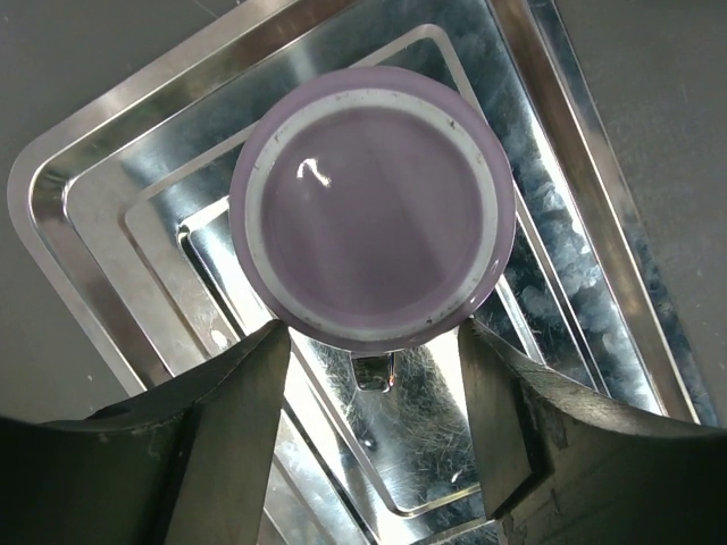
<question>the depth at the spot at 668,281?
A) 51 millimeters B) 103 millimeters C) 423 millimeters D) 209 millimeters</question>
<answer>D</answer>
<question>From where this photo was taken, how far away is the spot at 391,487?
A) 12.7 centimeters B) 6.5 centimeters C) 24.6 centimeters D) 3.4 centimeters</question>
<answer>C</answer>
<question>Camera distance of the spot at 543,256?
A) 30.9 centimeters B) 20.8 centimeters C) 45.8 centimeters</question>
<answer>B</answer>
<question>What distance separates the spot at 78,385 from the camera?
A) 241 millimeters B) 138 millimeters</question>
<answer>A</answer>
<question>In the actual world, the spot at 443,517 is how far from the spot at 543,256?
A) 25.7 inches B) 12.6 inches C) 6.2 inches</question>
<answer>C</answer>
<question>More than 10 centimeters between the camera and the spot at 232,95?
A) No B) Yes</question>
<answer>B</answer>
